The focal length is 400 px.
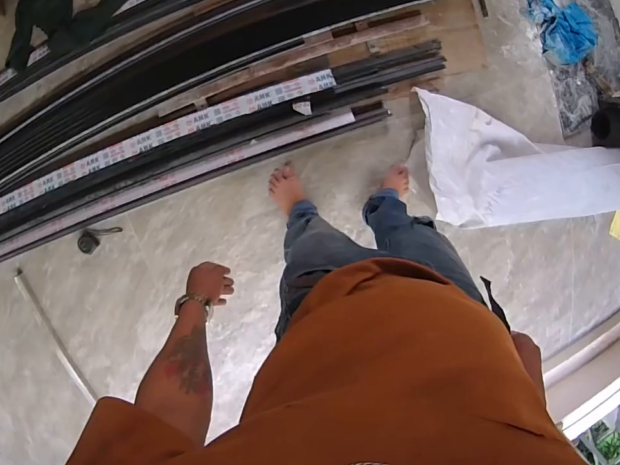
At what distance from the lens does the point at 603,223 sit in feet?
5.322

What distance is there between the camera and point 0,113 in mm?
1132

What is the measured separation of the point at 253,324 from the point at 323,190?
58.7cm

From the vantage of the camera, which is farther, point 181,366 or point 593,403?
point 593,403

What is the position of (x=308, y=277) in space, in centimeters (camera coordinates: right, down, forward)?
(-0.2, 6.7, 58.3)

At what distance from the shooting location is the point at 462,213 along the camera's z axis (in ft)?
3.944

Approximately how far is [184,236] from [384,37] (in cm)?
101.0

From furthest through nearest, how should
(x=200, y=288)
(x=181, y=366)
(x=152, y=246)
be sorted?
(x=152, y=246) → (x=200, y=288) → (x=181, y=366)

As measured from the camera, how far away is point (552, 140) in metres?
1.408

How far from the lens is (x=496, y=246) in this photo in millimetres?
1615

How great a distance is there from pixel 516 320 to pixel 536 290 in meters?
0.178

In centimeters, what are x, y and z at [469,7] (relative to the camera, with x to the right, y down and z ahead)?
(63.0, -84.1, 124.3)

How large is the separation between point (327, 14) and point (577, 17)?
117.9 cm

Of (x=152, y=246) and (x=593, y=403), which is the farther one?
(x=593, y=403)

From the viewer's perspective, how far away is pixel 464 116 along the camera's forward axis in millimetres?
1256

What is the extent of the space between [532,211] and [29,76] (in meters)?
1.883

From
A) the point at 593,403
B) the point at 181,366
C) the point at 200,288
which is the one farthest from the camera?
the point at 593,403

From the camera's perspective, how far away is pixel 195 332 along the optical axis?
1.817 ft

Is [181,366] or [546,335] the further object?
[546,335]

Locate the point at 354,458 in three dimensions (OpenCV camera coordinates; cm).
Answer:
(2.7, 12.7, 19.5)

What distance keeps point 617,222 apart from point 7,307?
3018 millimetres

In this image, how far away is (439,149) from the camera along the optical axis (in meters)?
1.213

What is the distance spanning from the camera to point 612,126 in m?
1.304
